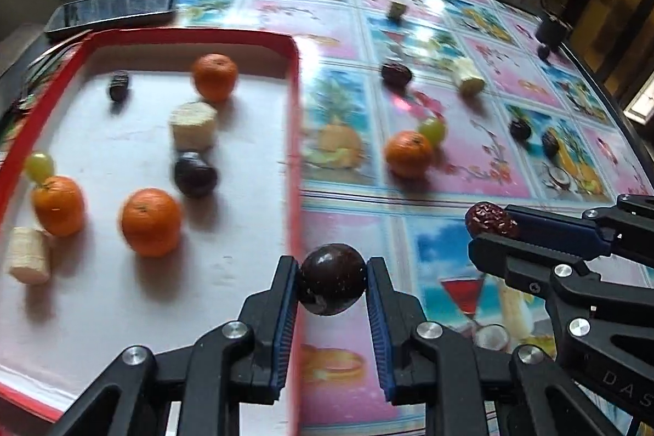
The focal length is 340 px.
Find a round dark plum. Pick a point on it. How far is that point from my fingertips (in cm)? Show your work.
Where the fingertips would meet: pixel (331, 267), depth: about 13.1 cm
Round dark plum: pixel (334, 286), depth: about 10.7 cm
Ahead = object depth - fingertip depth = 10.7 - 13.1 = -2.4 cm
Right of the fingertips: about 0.1 cm
Down from the fingertips: about 0.0 cm
Distance = sqrt(ahead^2 + right^2 + down^2) = sqrt((-2.4)^2 + 0.1^2 + 0.0^2) = 2.4 cm
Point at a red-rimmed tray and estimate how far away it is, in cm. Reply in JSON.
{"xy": [294, 137], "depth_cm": 21.2}
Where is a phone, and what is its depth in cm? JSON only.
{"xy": [117, 9], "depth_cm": 29.6}
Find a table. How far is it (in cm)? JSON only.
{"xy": [445, 192], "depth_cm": 23.8}
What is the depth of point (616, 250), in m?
0.106
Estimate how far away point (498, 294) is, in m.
0.195
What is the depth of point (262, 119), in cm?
24.3
